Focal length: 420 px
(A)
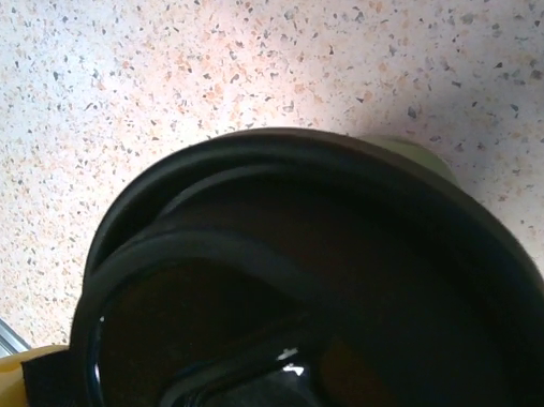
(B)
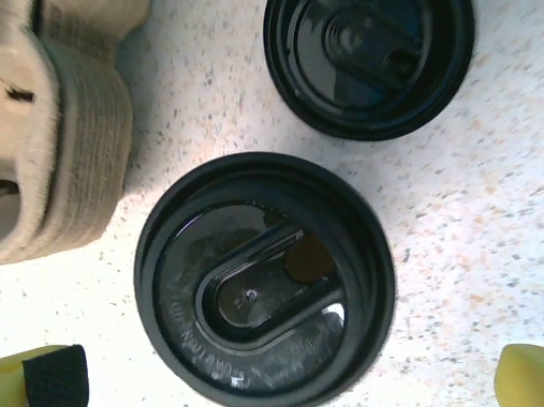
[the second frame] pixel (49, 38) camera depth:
170mm
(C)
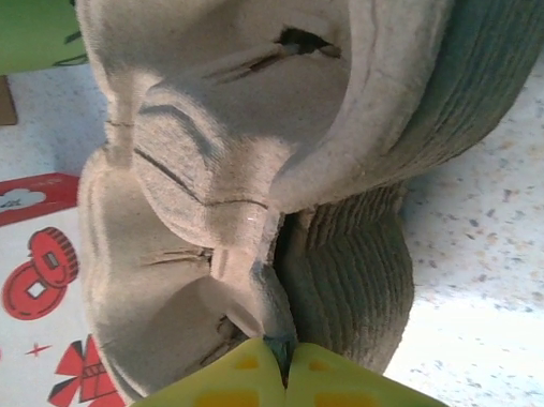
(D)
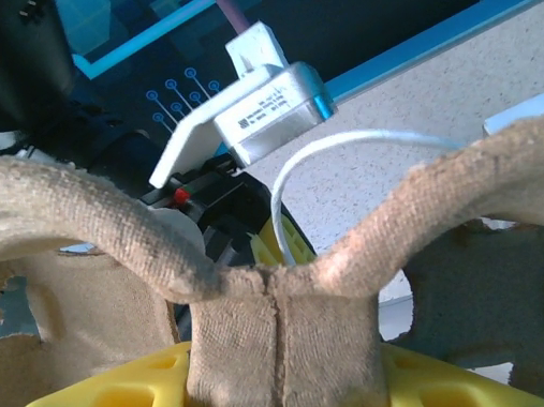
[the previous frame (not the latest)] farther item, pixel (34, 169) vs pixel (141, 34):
pixel (34, 169)
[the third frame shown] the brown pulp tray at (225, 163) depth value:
84mm
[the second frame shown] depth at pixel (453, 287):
232mm
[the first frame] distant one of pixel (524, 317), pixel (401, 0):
pixel (401, 0)
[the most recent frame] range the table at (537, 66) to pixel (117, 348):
609mm
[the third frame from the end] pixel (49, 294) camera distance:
279mm
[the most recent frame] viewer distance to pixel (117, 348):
94mm
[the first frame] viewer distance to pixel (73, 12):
203mm
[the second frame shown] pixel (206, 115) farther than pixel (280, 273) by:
123mm
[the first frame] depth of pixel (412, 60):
149mm
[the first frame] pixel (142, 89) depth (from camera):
199mm
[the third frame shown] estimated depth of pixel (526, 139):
139mm
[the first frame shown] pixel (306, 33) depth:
162mm
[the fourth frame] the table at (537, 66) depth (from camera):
528mm
